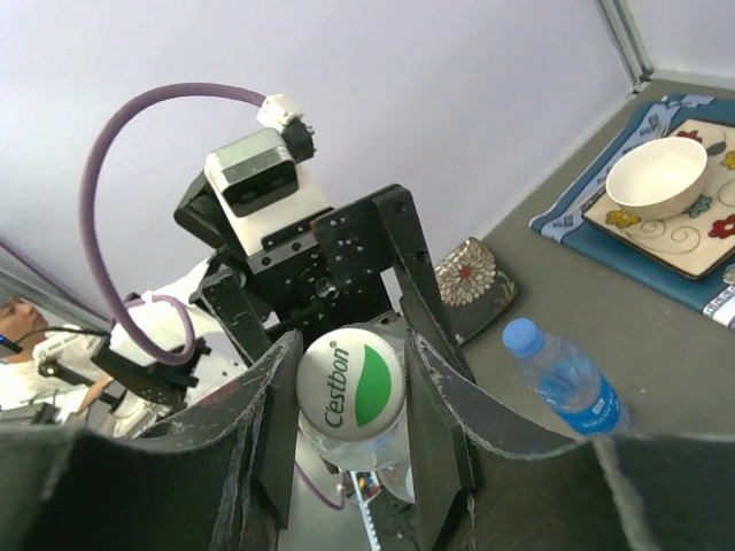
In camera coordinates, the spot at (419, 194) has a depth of 33.4 in.
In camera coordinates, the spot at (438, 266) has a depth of 34.4 in.
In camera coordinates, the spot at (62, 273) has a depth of 29.3 in.
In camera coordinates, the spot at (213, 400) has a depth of 3.5 in.
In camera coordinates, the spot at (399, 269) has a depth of 10.6 in.
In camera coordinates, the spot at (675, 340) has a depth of 20.6 in.
